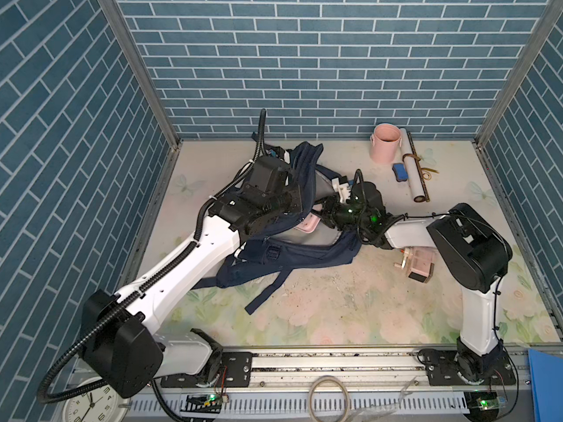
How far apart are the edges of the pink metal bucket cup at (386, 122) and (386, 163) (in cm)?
14.8
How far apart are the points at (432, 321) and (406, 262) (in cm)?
15.7
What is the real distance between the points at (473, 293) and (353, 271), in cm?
39.2
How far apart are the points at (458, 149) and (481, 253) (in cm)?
77.1
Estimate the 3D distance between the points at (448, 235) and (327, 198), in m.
0.378
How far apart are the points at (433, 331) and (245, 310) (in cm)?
48.3
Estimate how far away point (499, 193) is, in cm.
114.7
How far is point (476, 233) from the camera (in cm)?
58.8
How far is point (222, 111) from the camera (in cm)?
116.9
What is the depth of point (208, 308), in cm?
84.7
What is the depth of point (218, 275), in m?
0.870
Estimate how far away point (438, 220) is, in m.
0.570
